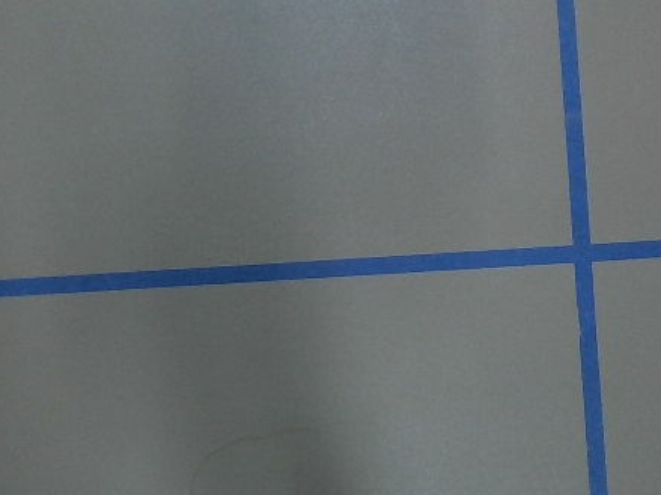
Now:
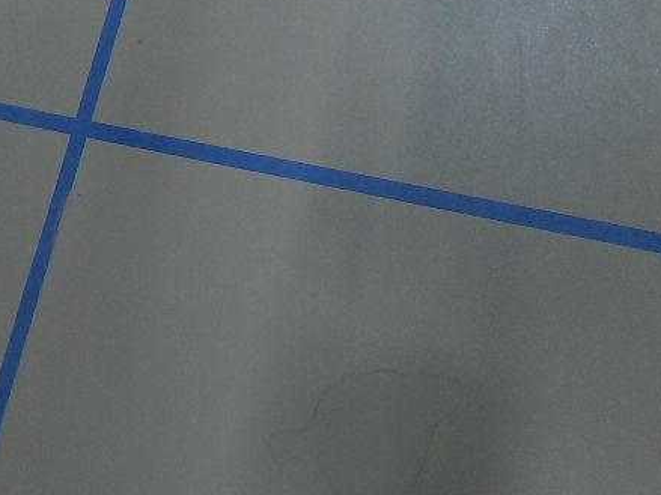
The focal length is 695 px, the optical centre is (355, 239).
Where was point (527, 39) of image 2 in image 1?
[286, 107]
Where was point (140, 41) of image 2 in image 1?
out of view
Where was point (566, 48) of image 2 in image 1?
[322, 107]
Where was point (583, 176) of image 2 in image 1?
[366, 220]
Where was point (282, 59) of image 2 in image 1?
[64, 179]
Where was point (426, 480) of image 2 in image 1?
out of view
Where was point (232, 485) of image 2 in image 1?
out of view
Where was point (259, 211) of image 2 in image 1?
[86, 328]
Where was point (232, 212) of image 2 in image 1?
[60, 337]
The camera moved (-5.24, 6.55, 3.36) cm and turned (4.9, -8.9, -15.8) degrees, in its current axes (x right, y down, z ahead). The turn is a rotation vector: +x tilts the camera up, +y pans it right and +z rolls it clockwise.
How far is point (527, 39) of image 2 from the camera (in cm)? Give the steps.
Same point in image 1: (286, 107)
Lens distortion: small
Without the rotation = (286, 107) rotated by (-4.9, 8.9, 15.8) degrees = (423, 168)
Disparity in y = 168 − 39 = 129 px
Pixels from centre = 168 − 239 = -71 px
Depth = (focal length × move down − pixels from centre × move ahead) ÷ disparity = (695 × 6.55 − (-71) × 3.36) ÷ 129 = (4552.25 − (-238.56)) ÷ 129 = 4790.81 ÷ 129 = 37.1 cm
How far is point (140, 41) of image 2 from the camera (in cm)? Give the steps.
Same point in image 1: out of view, so can't triangulate
Depth ≈ 40.4 cm
